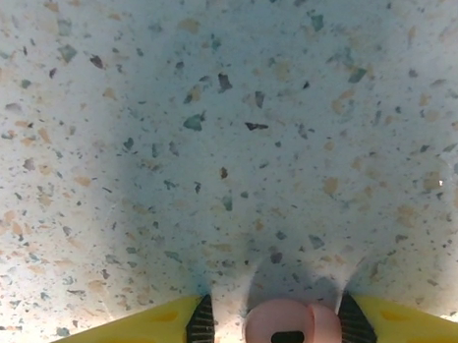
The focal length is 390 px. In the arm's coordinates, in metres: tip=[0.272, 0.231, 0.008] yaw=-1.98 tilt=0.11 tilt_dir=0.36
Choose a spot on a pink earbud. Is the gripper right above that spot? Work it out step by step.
Pink earbud: at (289, 333)
Going straight down, the gripper lands at: (278, 315)
Offset right in the picture ≈ 0.004 m
Offset up in the picture ≈ 0.007 m (as if seen from straight overhead; perspective puts the point's pixel below the landing spot)
Picture right, in the arm's axes = (cos(yaw), sin(yaw)) = (cos(-1.98), sin(-1.98)) = (-0.398, -0.917)
Picture up, in the arm's axes = (-sin(yaw), cos(yaw)) = (0.917, -0.398)
Move = offset right × picture right + offset up × picture up = 0.004 × (-0.398, -0.917) + 0.007 × (0.917, -0.398) = (0.005, -0.006) m
Target = tip + move = (0.272, 0.231) + (0.005, -0.006) = (0.277, 0.225) m
Distance to move = √(0.005² + (-0.006)²) = 0.008 m
Lined up (within 0.02 m)? 0.008 < 0.02, so yes
